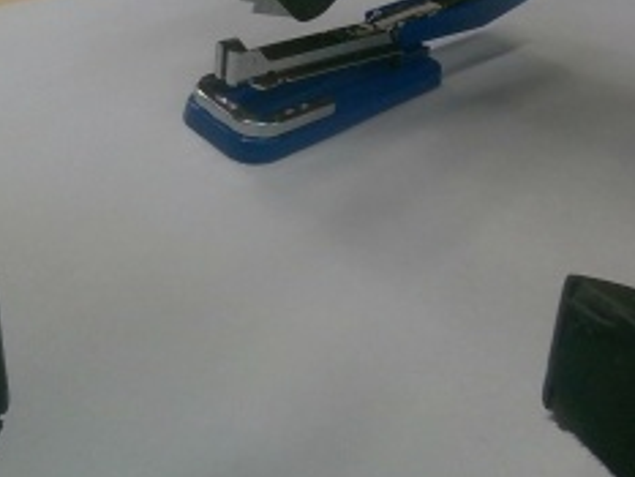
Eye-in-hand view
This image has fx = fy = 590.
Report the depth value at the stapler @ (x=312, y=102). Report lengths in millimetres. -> Roughly 267 millimetres.
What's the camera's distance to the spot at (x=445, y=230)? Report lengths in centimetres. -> Roughly 23.7 centimetres.
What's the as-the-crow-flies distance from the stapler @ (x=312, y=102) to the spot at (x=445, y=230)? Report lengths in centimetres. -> Roughly 8.2 centimetres.
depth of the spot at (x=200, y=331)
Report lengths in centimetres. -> Roughly 18.2 centimetres.
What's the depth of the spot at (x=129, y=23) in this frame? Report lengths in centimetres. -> Roughly 34.6 centimetres.
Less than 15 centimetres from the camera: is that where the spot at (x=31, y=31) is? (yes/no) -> No.
